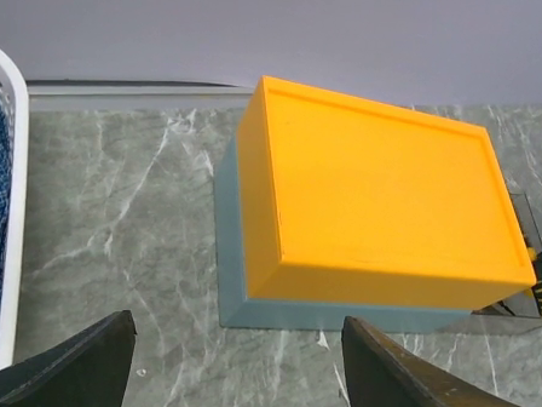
[INFO] the basket at column 7, row 91 L-R distance from jaws: left 7.6 inches
